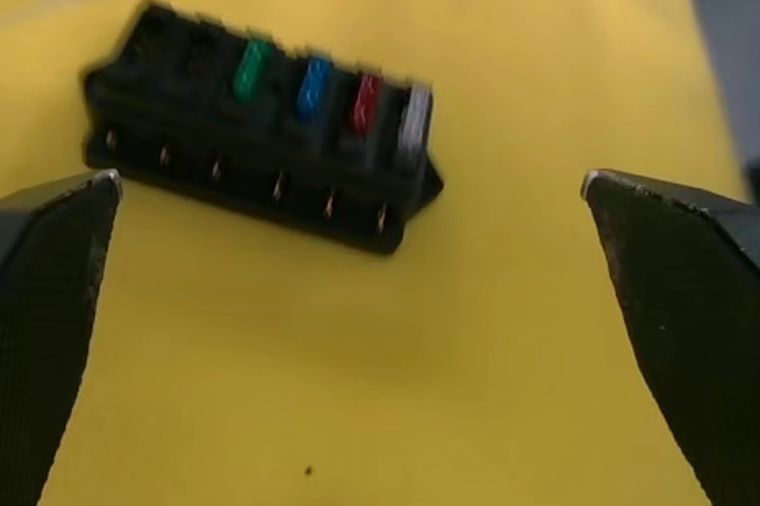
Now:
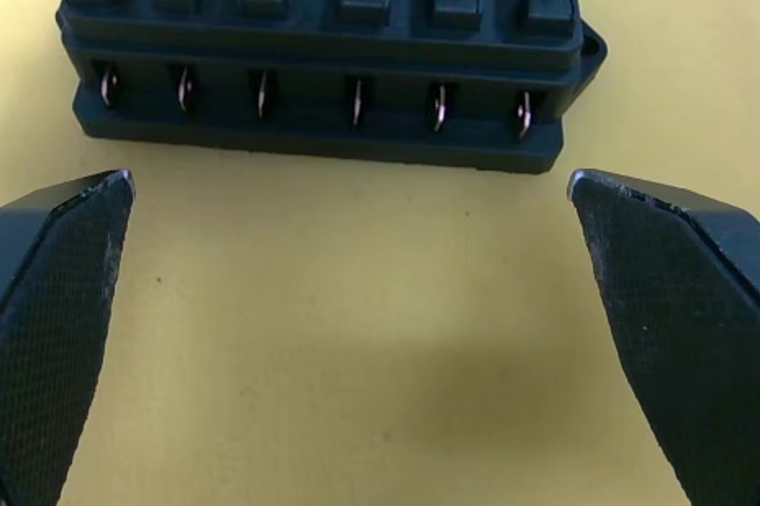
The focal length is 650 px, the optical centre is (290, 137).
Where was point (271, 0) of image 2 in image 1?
[238, 113]
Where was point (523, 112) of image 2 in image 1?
[380, 214]
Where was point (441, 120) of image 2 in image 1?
[329, 210]
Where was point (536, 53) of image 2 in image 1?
[393, 182]
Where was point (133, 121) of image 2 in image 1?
[125, 167]
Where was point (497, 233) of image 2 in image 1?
[349, 291]
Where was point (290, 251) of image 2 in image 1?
[213, 276]
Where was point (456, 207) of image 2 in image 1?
[327, 269]
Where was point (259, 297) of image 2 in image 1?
[186, 302]
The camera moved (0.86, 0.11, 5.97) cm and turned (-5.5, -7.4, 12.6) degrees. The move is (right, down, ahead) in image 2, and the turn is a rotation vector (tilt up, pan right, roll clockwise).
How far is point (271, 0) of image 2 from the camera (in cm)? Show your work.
Same point in image 1: (238, 113)
Lens distortion: small
With the camera's turn undone = (238, 113) rotated by (5.5, 7.4, -12.6) degrees = (311, 53)
Disparity in y = 53 − 0 = 53 px
Pixels from centre = 53 − 137 = -84 px
Depth = (focal length × move down − pixels from centre × move ahead) ÷ disparity = (650 × 0.11 − (-84) × 5.97) ÷ 53 = (71.5 − (-501.48)) ÷ 53 = 572.98 ÷ 53 = 10.8 cm
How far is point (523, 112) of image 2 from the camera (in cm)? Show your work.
Same point in image 1: (380, 214)
Lens distortion: small
With the camera's turn undone = (380, 214) rotated by (5.5, 7.4, -12.6) degrees = (475, 122)
Disparity in x = 475 − 523 = -48 px
Pixels from centre = 475 − 290 = 185 px
Depth = (focal length × move right − pixels from centre × move ahead) ÷ disparity = (650 × 0.86 − 185 × 5.97) ÷ (-48) = (559 − 1104.45) ÷ (-48) = -545.45 ÷ (-48) = 11.4 cm
